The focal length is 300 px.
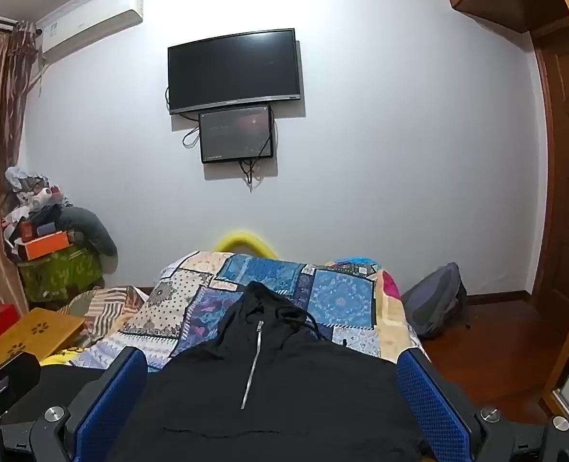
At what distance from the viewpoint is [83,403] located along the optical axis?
6.1cm

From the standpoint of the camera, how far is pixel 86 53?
144.6cm

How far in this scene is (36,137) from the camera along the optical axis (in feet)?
5.139

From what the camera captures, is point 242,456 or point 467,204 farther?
point 467,204

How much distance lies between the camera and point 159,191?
65.40 inches

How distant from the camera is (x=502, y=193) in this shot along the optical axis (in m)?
1.568

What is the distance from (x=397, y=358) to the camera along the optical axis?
624 millimetres

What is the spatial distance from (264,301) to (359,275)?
13.78 inches

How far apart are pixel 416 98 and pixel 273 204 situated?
3.473 ft

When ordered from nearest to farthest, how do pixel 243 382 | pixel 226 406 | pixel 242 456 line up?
pixel 242 456, pixel 226 406, pixel 243 382

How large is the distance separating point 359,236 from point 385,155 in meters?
0.495

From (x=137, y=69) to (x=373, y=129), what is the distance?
1.457 m

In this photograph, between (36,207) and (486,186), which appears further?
(486,186)

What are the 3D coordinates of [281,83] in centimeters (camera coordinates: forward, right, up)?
(143.8, -0.8, 79.2)

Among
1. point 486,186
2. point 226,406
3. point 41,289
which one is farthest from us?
point 486,186

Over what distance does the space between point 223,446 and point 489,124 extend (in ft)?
6.784

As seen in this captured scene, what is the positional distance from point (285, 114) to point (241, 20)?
0.673m

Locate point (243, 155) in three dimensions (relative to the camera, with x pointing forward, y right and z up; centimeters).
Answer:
(153.0, -21.3, 40.7)

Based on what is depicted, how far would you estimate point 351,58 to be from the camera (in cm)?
144.0

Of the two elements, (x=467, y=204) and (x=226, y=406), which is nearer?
(x=226, y=406)

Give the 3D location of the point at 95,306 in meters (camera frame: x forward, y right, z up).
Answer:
(1.065, -0.822, -0.308)

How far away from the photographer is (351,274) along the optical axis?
0.932 metres

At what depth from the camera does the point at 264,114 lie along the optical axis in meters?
1.476
